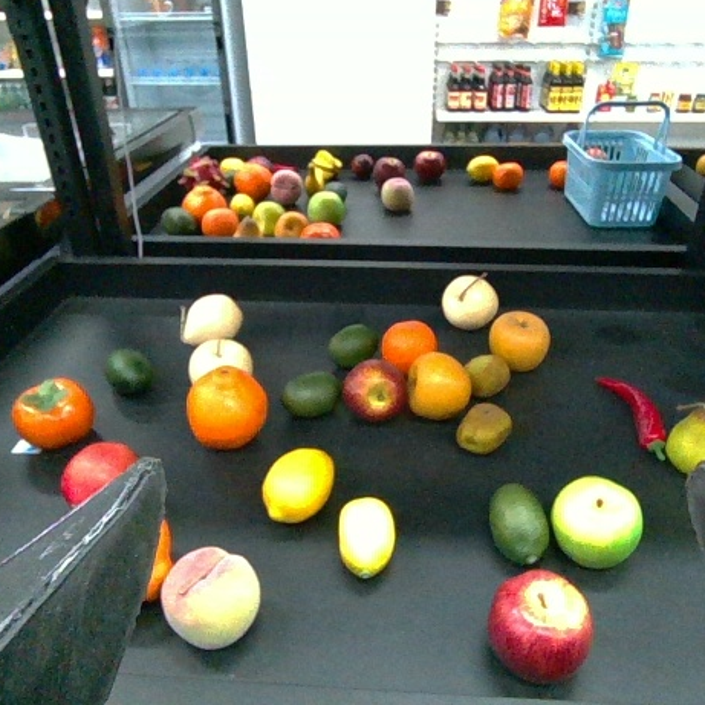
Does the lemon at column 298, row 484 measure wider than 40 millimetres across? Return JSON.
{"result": true}

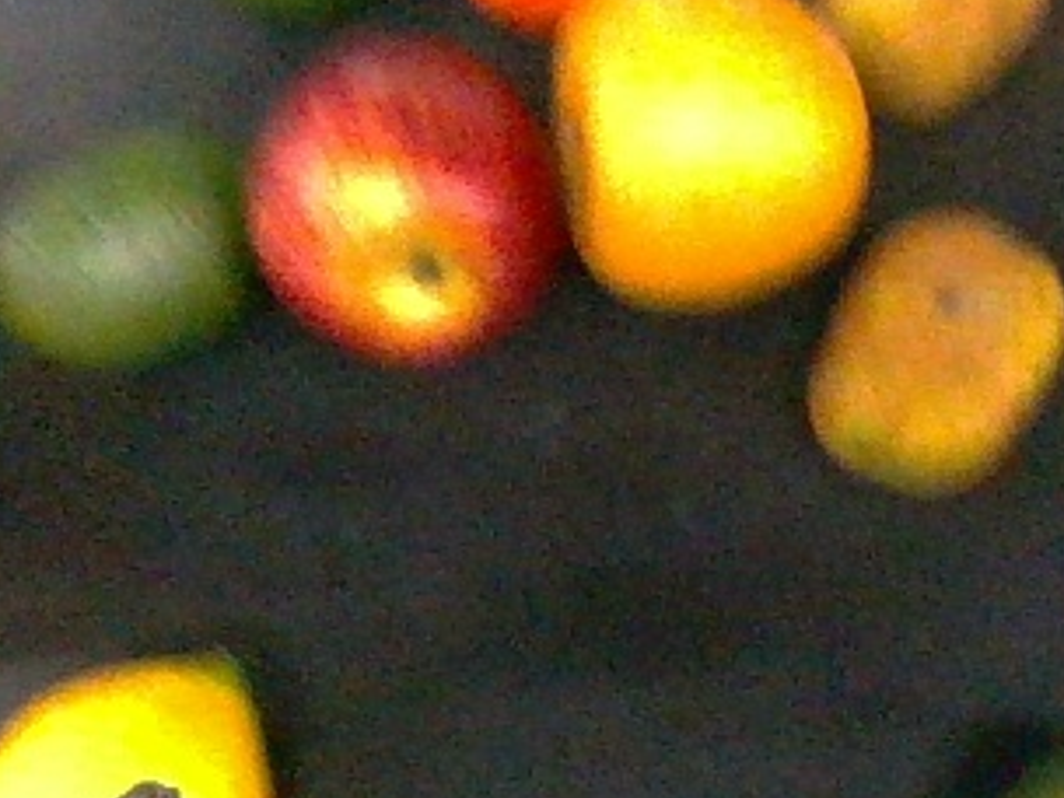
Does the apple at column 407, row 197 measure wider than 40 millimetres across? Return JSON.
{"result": true}

